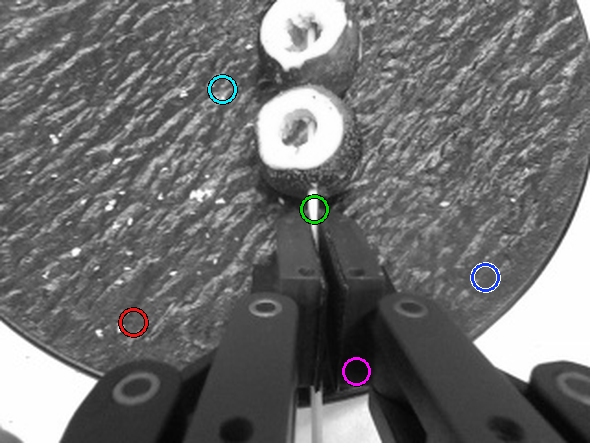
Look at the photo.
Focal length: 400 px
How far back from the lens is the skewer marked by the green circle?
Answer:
The skewer marked by the green circle is at a depth of 98 mm.
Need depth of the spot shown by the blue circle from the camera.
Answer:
The estimated depth of the spot shown by the blue circle from the camera is 111 mm.
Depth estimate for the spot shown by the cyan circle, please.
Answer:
The distance from the camera to the spot shown by the cyan circle is 129 mm.
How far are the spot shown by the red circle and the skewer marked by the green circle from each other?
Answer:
The spot shown by the red circle and the skewer marked by the green circle sit about 54 mm from each other.
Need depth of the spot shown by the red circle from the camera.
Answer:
Relative to the camera, the spot shown by the red circle sits at a depth of 99 mm.
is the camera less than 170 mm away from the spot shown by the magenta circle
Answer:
Yes.
